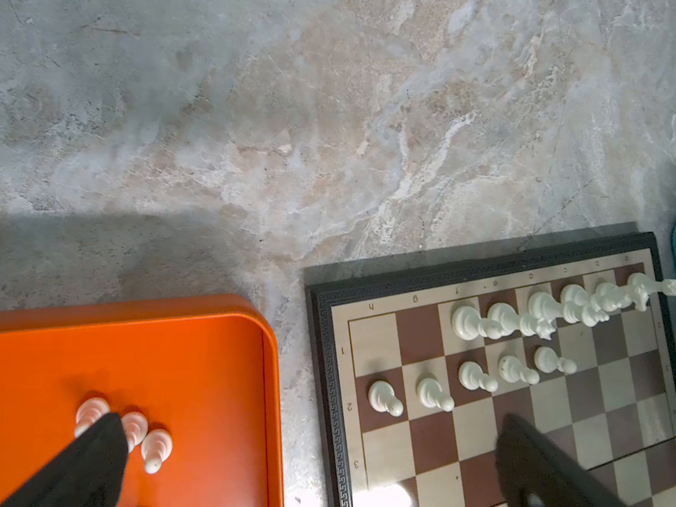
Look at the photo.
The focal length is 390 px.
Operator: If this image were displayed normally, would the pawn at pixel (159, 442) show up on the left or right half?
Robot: left
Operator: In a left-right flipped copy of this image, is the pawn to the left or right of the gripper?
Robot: right
